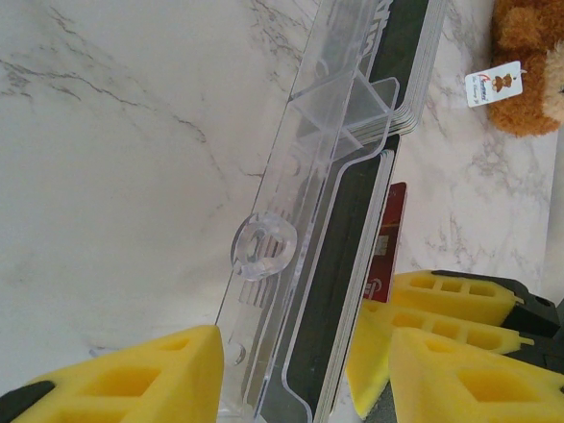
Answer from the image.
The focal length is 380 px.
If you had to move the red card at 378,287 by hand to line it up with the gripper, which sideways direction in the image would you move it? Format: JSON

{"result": "left"}

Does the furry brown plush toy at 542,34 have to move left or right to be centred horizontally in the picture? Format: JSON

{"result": "left"}

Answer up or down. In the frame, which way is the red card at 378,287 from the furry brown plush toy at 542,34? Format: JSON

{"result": "down"}

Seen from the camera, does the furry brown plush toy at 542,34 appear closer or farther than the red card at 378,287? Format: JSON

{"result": "farther"}

